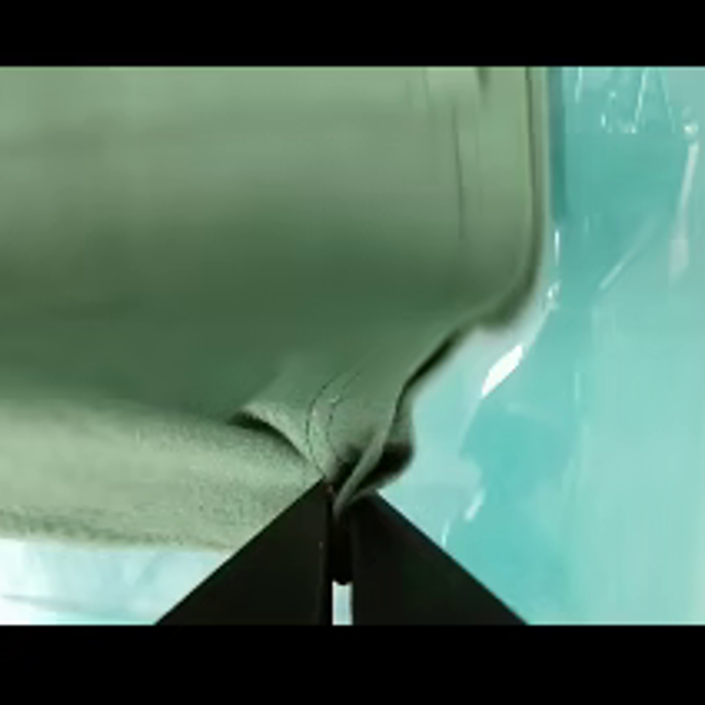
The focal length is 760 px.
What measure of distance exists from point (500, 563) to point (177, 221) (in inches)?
7.22

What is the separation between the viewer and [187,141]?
0.26 meters

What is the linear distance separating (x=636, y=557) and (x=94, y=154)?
0.25 m

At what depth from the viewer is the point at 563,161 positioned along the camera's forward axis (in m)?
0.24

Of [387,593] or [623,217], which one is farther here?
[623,217]

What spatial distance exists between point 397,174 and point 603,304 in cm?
7.9

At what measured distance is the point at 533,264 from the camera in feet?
0.84

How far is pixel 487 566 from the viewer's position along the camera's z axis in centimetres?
31.0

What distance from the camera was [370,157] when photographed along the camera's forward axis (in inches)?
10.07

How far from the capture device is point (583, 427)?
273 millimetres

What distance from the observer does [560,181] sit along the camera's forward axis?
9.64 inches

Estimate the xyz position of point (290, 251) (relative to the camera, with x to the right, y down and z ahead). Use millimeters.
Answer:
(-22, -36, 273)

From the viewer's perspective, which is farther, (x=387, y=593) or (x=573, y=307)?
(x=573, y=307)

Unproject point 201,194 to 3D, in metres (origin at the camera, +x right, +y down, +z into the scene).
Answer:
(-0.053, -0.056, 0.269)

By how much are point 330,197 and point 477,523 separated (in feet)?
0.46

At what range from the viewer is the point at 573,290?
0.840 feet

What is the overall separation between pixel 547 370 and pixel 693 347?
4.5 centimetres

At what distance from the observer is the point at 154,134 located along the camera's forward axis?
262 mm

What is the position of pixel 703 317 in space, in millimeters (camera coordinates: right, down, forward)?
(110, -11, 249)

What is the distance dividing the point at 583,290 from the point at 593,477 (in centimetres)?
7.1

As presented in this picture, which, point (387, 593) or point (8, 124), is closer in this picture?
point (387, 593)
